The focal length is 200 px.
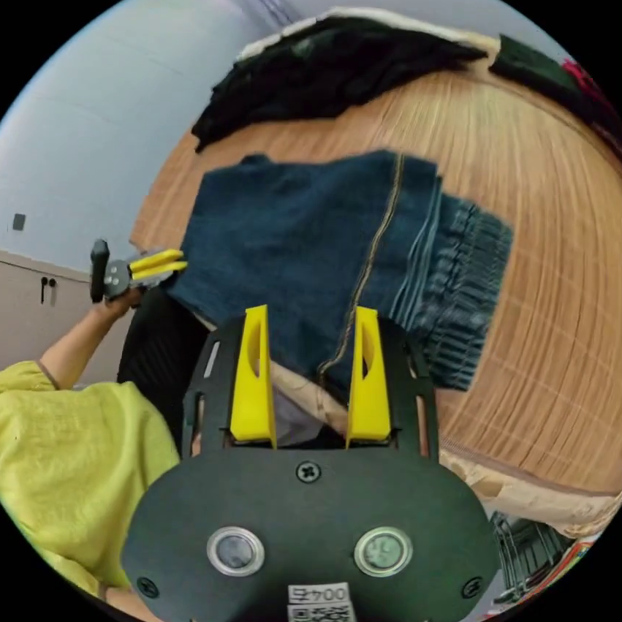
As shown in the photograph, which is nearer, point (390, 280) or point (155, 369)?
point (390, 280)

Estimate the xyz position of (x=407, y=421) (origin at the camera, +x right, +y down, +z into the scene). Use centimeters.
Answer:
(3.4, 3.8, 6.0)

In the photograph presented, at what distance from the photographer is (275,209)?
0.28 metres

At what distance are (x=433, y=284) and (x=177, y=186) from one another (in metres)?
0.74

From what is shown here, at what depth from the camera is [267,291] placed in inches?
10.63

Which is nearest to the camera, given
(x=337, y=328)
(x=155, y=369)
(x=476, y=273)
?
(x=476, y=273)

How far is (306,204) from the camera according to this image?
0.25m

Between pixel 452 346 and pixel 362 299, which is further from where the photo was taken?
pixel 362 299

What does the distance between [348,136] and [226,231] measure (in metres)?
0.27

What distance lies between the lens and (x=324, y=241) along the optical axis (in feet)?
0.78

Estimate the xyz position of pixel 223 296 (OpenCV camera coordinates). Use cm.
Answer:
(-13.9, -2.4, 30.4)

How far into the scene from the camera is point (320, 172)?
243 millimetres

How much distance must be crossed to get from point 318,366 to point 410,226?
17.4 cm

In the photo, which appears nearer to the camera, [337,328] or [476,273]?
[476,273]

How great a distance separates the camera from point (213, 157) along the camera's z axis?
17.41 inches

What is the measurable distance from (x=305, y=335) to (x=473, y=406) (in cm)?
20.0

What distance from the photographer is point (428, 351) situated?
16.4 centimetres

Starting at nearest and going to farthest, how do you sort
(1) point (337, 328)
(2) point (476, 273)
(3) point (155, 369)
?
1. (2) point (476, 273)
2. (1) point (337, 328)
3. (3) point (155, 369)

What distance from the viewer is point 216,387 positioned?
0.237 feet

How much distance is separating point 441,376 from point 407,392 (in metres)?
0.11

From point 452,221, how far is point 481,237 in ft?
0.11

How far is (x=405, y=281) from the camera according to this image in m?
0.18

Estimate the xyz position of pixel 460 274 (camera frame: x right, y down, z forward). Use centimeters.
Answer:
(13.5, -3.4, 15.4)
